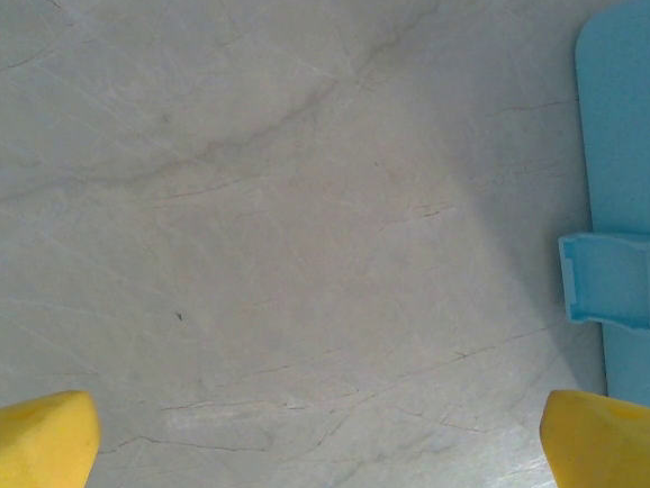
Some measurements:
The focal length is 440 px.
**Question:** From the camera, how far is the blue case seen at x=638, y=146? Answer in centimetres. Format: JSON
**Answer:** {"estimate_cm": 19}

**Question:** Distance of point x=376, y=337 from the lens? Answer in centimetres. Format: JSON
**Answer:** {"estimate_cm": 22}

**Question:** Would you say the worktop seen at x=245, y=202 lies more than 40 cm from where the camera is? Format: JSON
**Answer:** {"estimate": false}

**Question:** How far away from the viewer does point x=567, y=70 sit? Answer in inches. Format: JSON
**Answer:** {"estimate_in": 9}

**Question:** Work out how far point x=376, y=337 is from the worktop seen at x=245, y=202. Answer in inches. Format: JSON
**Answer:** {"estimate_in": 4}

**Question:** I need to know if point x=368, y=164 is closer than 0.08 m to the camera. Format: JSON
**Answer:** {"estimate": false}

